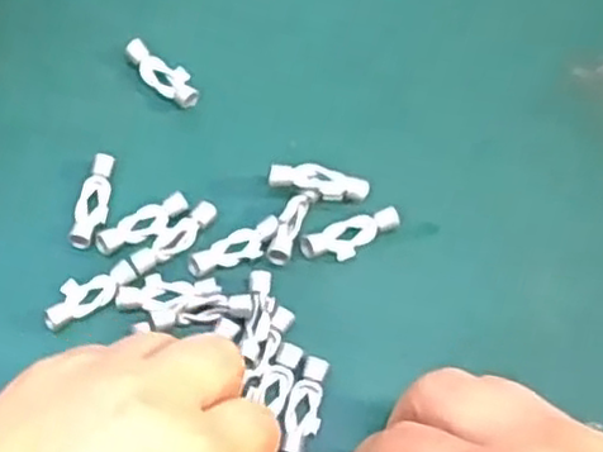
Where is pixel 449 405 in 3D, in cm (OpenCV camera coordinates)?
(4.3, 5.5, 26.0)

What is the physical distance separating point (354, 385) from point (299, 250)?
5.5 cm

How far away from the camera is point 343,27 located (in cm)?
37.2

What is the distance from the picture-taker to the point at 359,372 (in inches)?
12.09

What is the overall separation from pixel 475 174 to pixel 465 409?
12.1 centimetres

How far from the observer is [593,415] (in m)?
0.324

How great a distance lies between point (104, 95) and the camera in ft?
1.114

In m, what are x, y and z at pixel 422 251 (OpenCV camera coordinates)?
(0.044, 0.011, 0.333)

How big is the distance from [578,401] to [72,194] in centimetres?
20.3

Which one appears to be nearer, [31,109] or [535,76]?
[31,109]

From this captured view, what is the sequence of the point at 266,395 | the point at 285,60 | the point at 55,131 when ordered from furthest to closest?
the point at 285,60 > the point at 55,131 > the point at 266,395

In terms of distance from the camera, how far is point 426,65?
36.9cm

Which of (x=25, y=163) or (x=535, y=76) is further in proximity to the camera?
(x=535, y=76)

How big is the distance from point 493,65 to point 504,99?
0.054ft

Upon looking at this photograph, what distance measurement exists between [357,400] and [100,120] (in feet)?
0.490

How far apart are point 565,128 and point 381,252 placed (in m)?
0.093

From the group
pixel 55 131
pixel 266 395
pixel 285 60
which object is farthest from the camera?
pixel 285 60

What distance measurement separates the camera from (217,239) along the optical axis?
12.54 inches

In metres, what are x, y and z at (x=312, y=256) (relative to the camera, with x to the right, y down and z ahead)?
(0.003, 0.012, 0.322)

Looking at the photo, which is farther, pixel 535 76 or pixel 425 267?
pixel 535 76

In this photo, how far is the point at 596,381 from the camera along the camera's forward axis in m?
0.329

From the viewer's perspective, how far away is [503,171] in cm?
35.2

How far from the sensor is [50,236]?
307 mm
